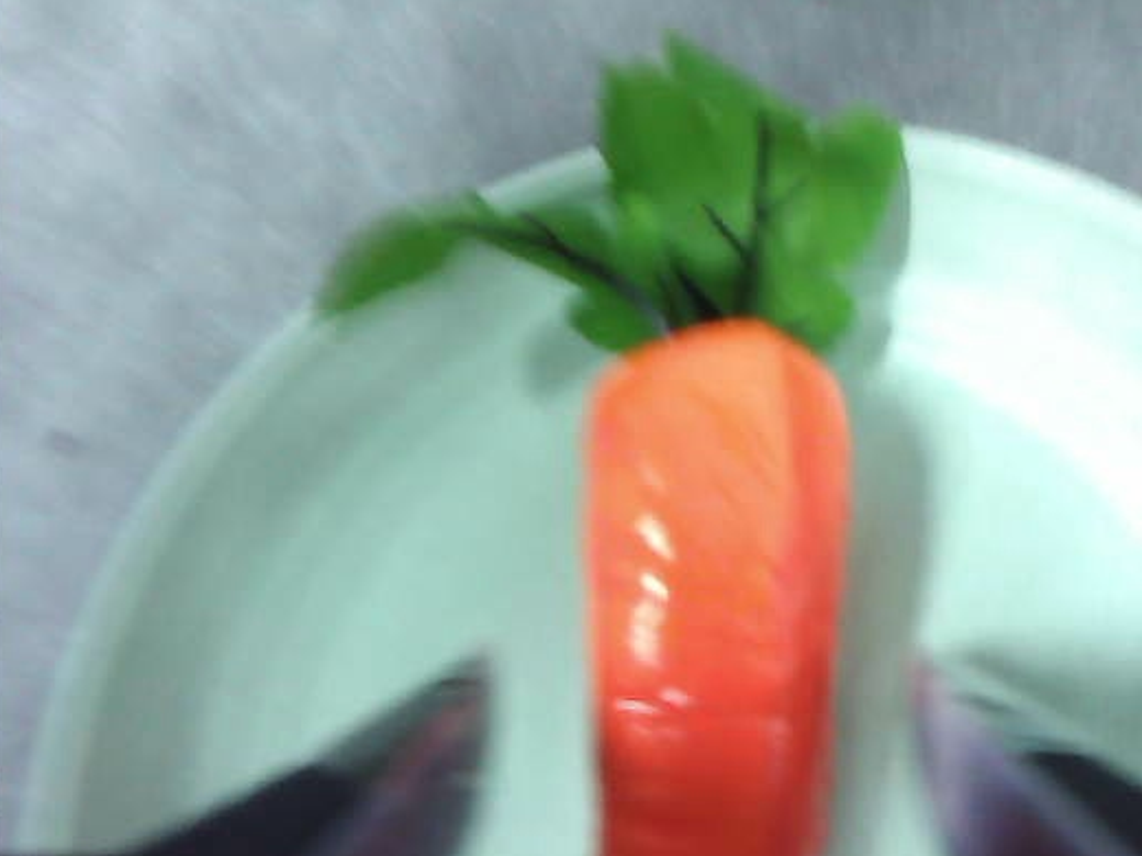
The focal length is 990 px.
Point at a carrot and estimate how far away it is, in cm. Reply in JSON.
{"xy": [719, 429], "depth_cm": 12.6}
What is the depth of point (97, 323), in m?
0.214
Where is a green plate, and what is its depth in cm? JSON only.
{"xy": [1123, 523], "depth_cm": 14.7}
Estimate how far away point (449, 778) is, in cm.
11.3
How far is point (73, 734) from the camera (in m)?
0.179
